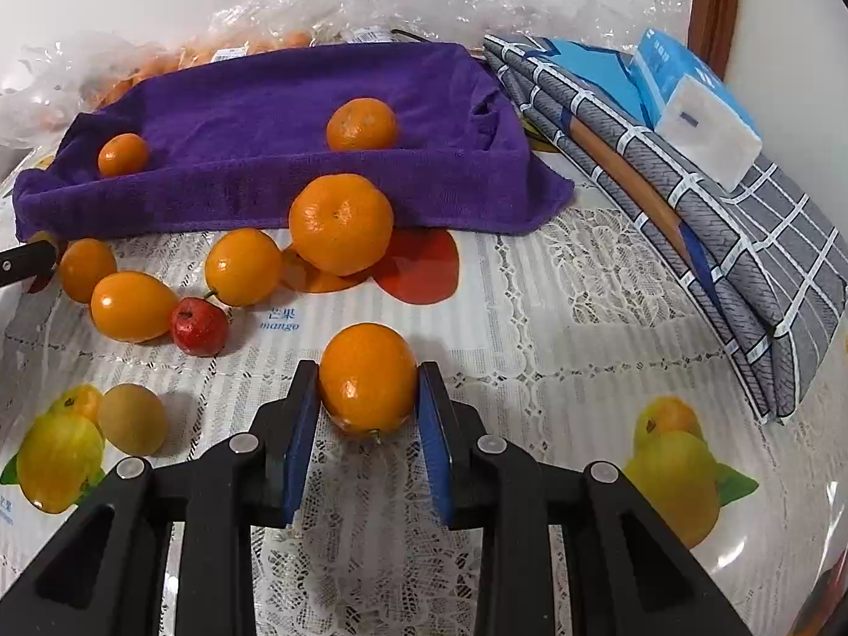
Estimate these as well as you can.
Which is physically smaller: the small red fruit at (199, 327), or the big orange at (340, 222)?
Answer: small red fruit
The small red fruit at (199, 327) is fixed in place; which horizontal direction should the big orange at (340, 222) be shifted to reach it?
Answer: left
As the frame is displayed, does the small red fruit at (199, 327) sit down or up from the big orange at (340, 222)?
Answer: down
